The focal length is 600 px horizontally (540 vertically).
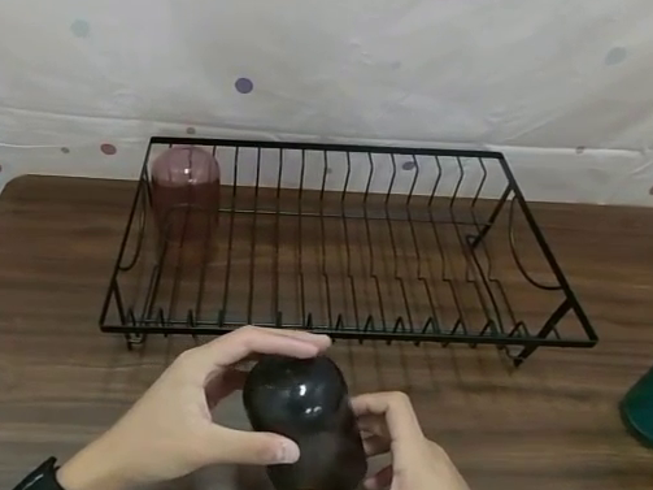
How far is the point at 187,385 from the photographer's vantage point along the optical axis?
0.38 metres

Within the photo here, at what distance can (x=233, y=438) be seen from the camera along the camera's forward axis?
364mm

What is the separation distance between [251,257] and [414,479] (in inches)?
13.22

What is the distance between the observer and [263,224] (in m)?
0.69

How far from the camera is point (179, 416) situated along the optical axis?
14.75 inches

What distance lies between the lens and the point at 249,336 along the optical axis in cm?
39.4

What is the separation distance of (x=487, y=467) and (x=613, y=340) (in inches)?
9.49

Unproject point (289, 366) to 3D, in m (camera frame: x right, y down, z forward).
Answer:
(-0.025, 0.088, 0.396)

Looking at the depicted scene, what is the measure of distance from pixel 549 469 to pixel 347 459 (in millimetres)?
220

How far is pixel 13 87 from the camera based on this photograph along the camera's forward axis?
2.052ft

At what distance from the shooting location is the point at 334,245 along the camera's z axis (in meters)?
0.67

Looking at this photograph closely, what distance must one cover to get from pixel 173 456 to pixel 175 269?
11.36 inches

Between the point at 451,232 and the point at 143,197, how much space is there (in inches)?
13.64

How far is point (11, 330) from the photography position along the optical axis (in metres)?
0.57

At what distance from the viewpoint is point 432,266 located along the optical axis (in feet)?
2.20

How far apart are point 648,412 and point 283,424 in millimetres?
373

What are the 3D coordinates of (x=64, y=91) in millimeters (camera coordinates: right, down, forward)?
(-292, -189, 634)

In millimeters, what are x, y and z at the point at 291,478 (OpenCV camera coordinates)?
(-25, 179, 422)
